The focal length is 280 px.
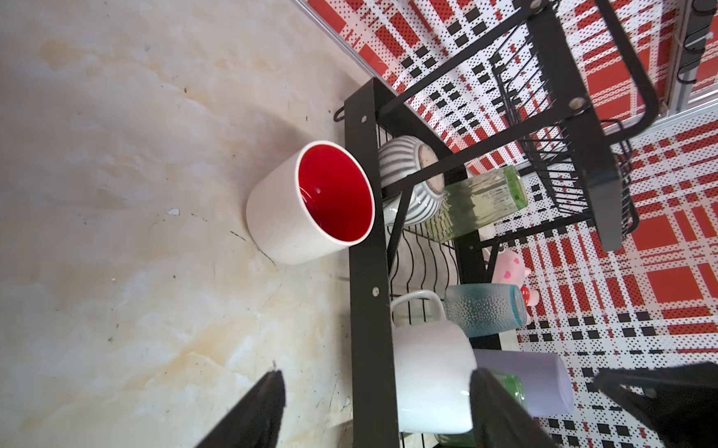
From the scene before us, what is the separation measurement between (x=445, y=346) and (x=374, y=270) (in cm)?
9.0

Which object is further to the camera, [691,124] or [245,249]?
[691,124]

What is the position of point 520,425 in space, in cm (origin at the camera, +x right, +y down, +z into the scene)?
(4.0, 4.6, 6.4)

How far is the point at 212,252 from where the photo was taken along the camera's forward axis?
22.1 cm

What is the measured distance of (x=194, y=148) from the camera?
232 millimetres

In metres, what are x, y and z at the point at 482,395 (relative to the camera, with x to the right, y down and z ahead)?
(0.037, 0.048, 0.080)

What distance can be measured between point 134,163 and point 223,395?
0.163 metres

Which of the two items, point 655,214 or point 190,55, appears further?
point 655,214

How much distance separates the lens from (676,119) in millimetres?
608

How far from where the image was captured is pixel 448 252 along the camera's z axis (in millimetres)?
491

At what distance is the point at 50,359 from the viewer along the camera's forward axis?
15.0cm

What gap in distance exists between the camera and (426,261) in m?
0.422

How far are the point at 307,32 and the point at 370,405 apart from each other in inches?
16.74

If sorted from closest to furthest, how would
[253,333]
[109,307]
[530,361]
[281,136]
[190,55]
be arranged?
[109,307]
[253,333]
[190,55]
[281,136]
[530,361]

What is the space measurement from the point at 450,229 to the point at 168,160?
1.171 feet

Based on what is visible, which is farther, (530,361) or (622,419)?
(622,419)

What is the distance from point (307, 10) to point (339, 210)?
1.128 feet

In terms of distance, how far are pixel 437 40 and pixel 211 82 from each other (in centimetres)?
42.1

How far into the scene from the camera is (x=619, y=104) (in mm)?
620

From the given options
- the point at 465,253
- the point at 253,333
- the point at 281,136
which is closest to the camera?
the point at 253,333

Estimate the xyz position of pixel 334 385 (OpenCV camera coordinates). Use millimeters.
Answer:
(-22, 146, 266)

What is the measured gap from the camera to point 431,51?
528mm

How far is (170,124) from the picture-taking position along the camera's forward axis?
22.5 centimetres
